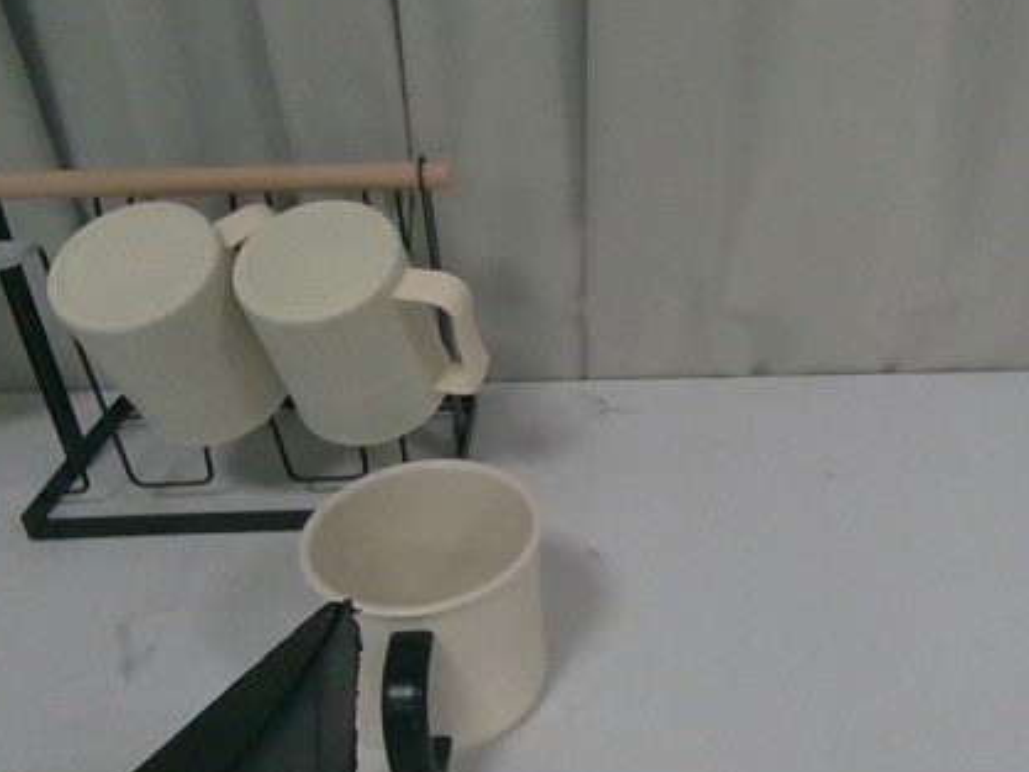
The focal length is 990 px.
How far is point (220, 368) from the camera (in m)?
0.453
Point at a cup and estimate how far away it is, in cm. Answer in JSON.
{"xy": [428, 546], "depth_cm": 44.3}
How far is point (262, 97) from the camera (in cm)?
52.5
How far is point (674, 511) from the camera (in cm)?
53.2
